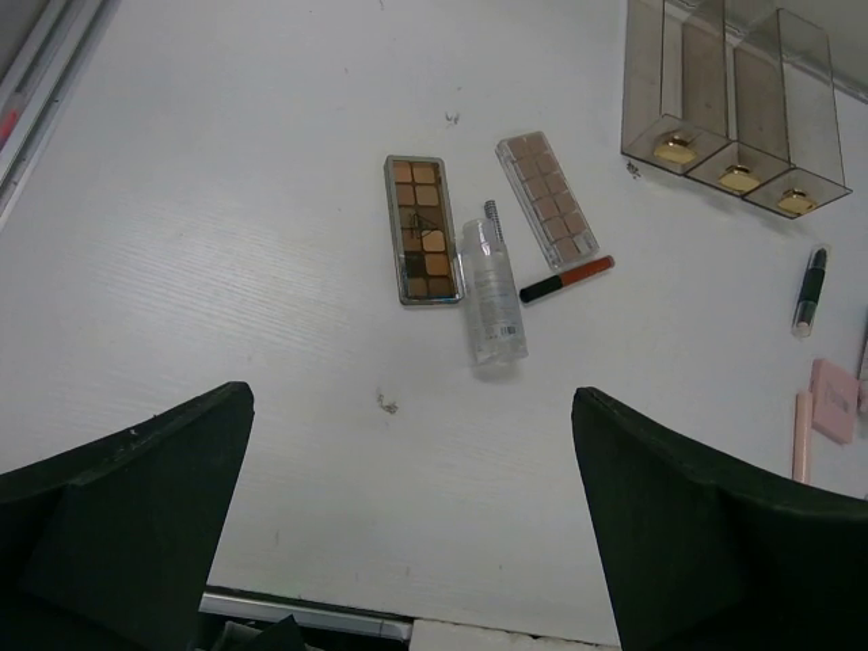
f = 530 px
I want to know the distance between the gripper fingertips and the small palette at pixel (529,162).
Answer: I estimate 15.4 inches.
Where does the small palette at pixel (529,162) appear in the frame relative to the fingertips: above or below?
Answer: The small palette at pixel (529,162) appears above the fingertips in the frame.
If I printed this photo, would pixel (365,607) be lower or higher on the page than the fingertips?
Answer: Pixel (365,607) is lower in the photo.
